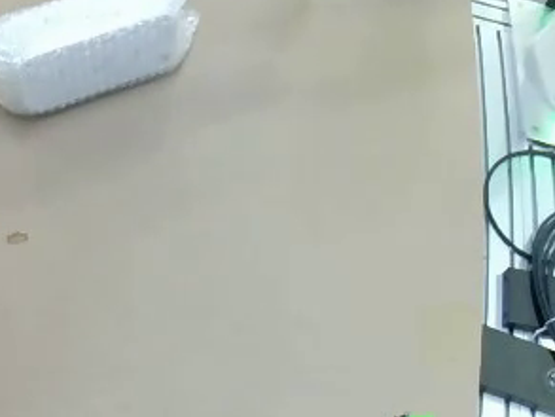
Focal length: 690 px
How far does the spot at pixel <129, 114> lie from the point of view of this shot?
About 0.549 m.
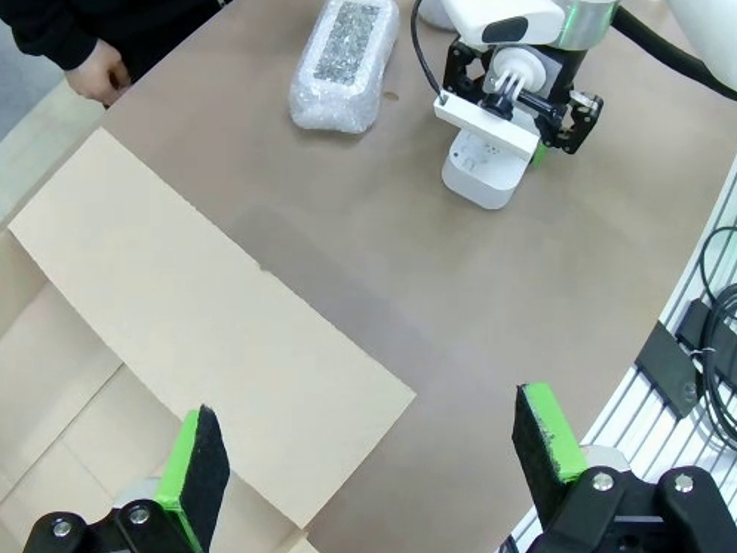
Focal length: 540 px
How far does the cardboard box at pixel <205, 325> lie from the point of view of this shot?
About 0.366 m.
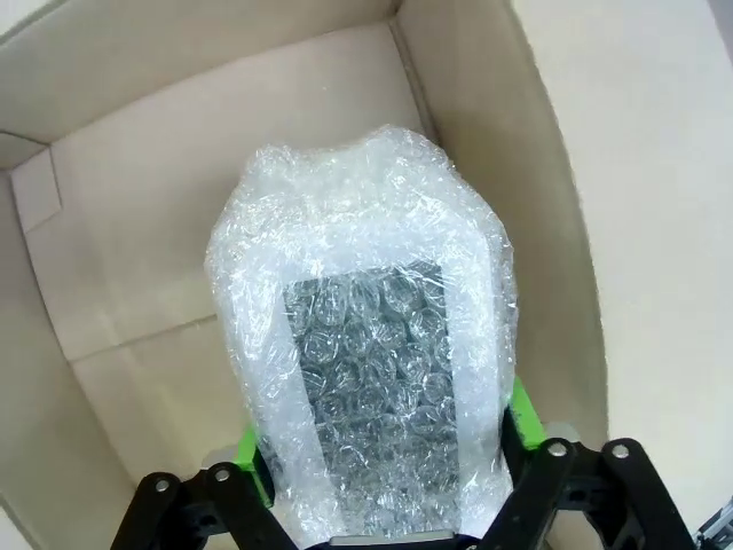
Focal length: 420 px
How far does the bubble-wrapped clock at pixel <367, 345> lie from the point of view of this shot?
About 0.104 m.
